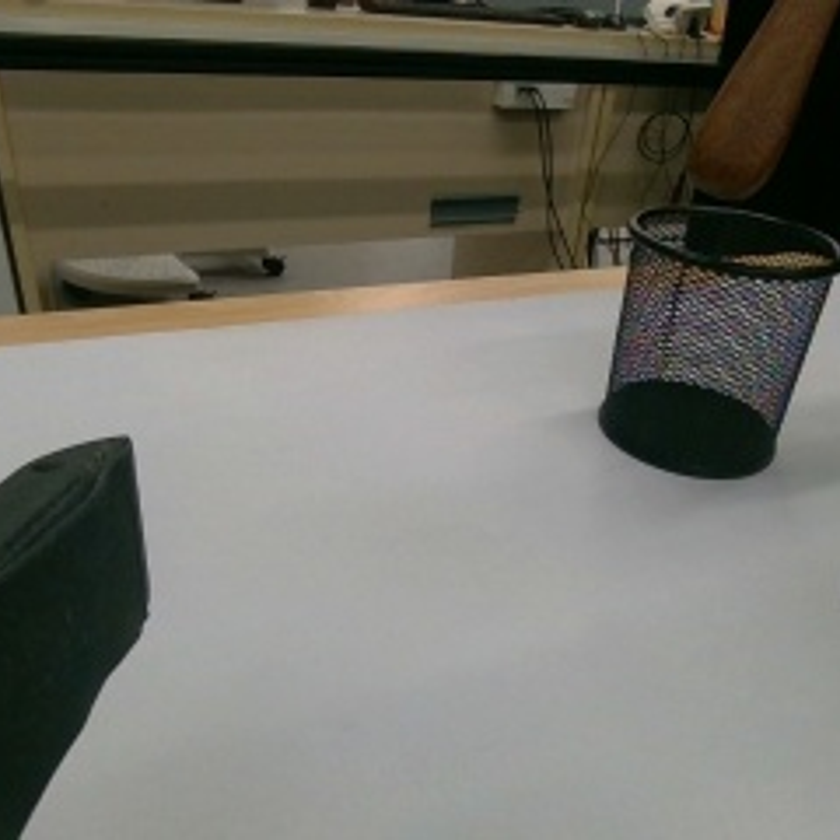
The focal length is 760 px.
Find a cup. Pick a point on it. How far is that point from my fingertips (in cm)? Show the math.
Where the fingertips would meet: at (478, 470), depth ≈ 11.4 cm
Cup: at (736, 271), depth ≈ 28.8 cm
Forward = object depth - fingertip depth = 28.8 - 11.4 = 17.4 cm
Right of the fingertips ≈ 11.3 cm
Down from the fingertips ≈ -6.4 cm
Distance = sqrt(forward^2 + right^2 + down^2) = sqrt(17.4^2 + 11.3^2 + (-6.4)^2) = 21.7 cm
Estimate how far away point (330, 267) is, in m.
2.328
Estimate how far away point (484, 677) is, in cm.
23.0
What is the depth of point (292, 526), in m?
0.286
